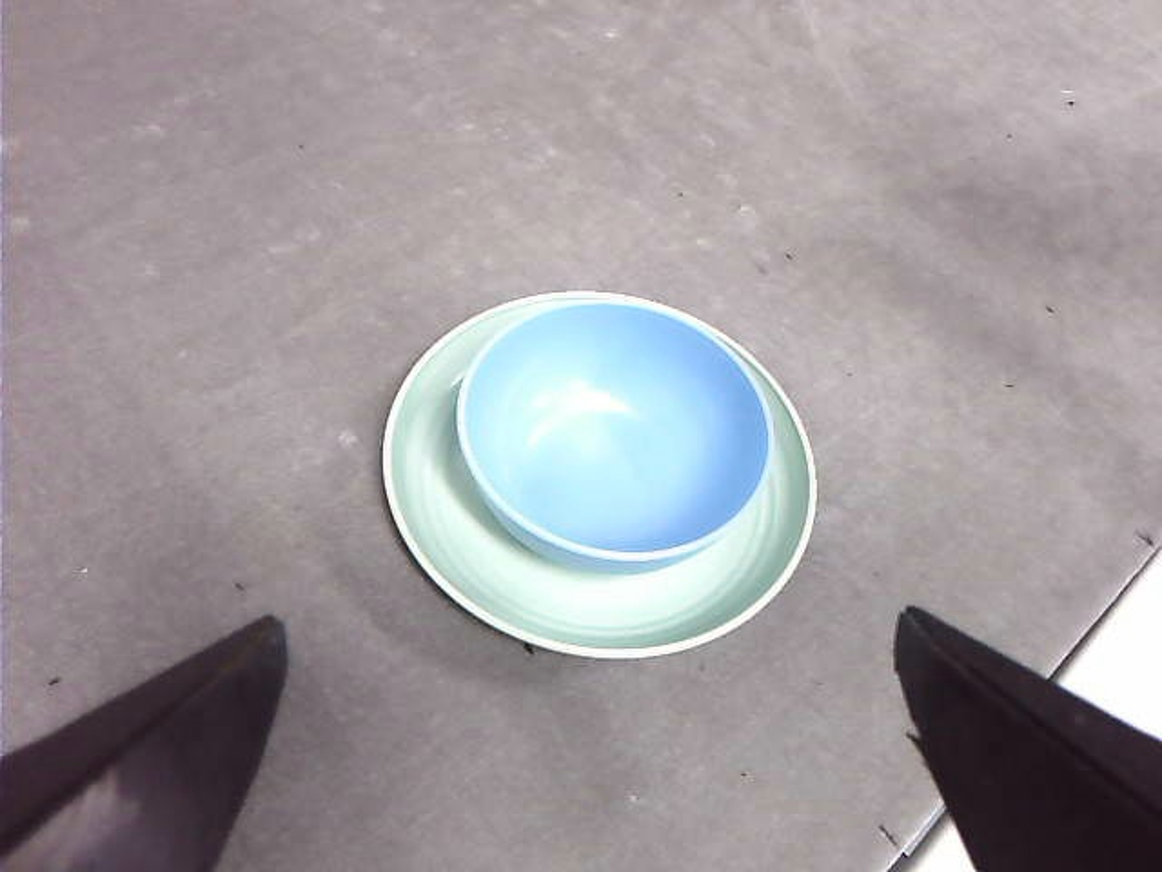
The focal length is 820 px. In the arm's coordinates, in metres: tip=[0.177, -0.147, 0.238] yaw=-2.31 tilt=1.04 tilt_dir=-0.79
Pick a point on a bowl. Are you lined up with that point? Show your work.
Bowl: pixel (612, 431)
Where the gripper would land if it went straight down: below the image
Gap right in the image: about 0.026 m
Gap up in the image: about 0.209 m
Image right, in the arm's axes = (cos(yaw), sin(yaw)) = (cos(-2.31), sin(-2.31)) = (-0.674, -0.739)
Image up, in the arm's axes = (-sin(yaw), cos(yaw)) = (0.739, -0.674)
Move = gap right * image right + gap up * image up = 0.026 * (-0.674, -0.739) + 0.209 * (0.739, -0.674) = (0.137, -0.160) m
New position = tip + move = (0.177, -0.147) + (0.137, -0.160) = (0.314, -0.307) m
Length of the move = sqrt(0.137^2 + (-0.160)^2) = 0.211 m
Lined up (within 0.02 m)? 0.211 >= 0.02, so no
